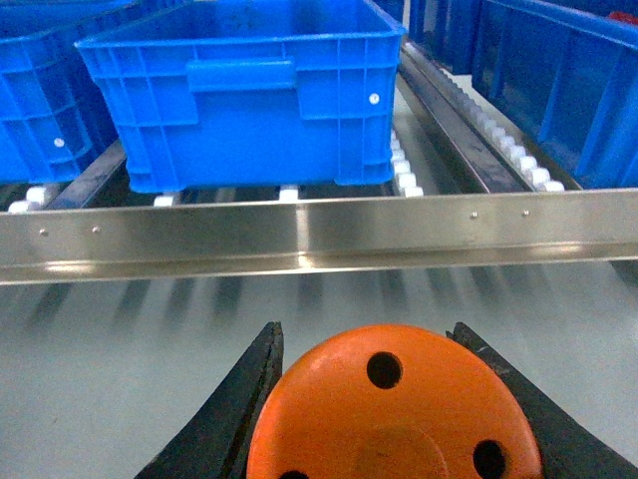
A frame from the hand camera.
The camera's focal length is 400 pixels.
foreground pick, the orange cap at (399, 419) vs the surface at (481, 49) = the orange cap at (399, 419)
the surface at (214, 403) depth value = 7.0 centimeters
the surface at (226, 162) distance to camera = 45.6 centimeters
